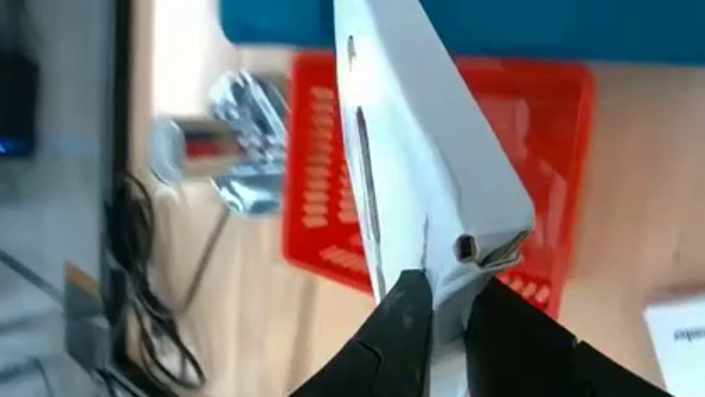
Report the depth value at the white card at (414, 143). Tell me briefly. Seen from the camera, the white card at (414, 143) lies at a depth of 10.0 cm.
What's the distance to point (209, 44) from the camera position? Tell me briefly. From where the picture was taken, point (209, 44) is about 41.4 cm away.
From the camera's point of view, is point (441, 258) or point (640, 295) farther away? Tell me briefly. Out of point (640, 295) and point (441, 258), the one further from the camera is point (640, 295).
